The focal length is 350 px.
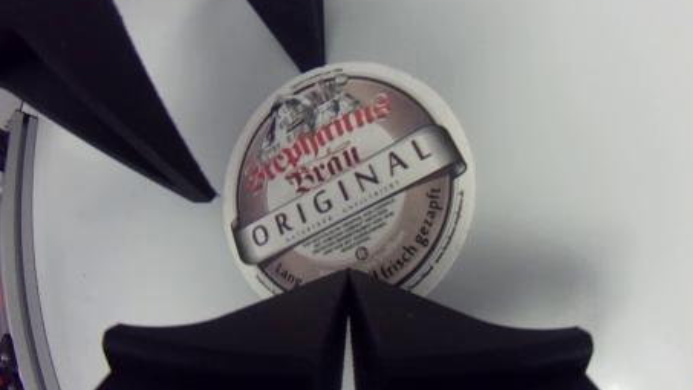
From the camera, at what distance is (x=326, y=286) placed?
0.109m

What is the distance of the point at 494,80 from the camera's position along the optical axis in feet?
0.368

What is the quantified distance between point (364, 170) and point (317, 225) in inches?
1.22

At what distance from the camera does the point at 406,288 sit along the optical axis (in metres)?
0.124

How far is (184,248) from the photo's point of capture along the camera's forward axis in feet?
0.493

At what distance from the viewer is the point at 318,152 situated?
15.5cm

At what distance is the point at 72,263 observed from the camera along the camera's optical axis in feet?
0.643

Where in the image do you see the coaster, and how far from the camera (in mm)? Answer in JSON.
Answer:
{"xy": [344, 181], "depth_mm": 148}

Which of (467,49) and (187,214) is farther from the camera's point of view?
(187,214)

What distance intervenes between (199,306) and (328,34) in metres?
0.134

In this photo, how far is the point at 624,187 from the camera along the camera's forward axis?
88mm

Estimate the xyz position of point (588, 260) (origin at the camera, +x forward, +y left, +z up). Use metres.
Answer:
(0.090, -0.076, -0.021)

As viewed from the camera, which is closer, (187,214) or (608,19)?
(608,19)

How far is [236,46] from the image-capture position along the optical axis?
0.165m

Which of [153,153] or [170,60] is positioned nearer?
[153,153]

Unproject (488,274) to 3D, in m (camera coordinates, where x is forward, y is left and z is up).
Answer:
(0.101, -0.045, -0.025)

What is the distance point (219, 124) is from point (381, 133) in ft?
0.253

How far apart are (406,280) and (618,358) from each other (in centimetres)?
8.4
